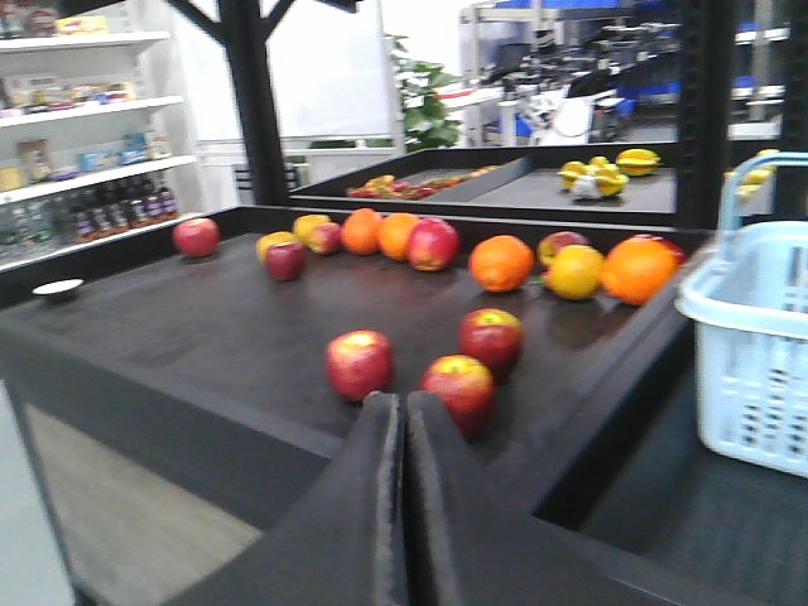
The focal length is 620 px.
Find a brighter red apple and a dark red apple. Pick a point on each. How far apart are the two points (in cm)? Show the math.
Brighter red apple: pixel (360, 354), depth ≈ 68.5 cm
Dark red apple: pixel (493, 333), depth ≈ 68.5 cm
Offset in the image plane ≈ 14.7 cm
Depth offset = 68.5 - 68.5 = 0.0 cm
Distance = √(offset in the image plane² + depth offset²) = √(14.7² + 0.0²) = 14.7 cm
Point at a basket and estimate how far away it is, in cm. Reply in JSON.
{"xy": [753, 410], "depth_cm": 51.2}
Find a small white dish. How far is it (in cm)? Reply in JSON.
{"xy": [59, 291], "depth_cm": 119.4}
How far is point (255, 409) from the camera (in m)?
0.583
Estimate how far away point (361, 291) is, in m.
1.088
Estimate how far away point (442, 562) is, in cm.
6.7
